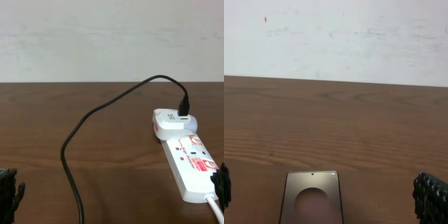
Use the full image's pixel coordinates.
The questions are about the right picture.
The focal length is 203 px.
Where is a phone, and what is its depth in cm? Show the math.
Location: (312, 196)
Edges: (284, 197), (340, 197)
Span in pixels = 340 - 284 = 56 px
True span ≈ 7.7 cm
Distance from the camera = focal length * true span / span in pixels = 203 * 7.7 / 56 = 27.9 cm
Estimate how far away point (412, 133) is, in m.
0.405
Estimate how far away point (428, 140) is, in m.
0.388
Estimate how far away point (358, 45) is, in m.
0.559
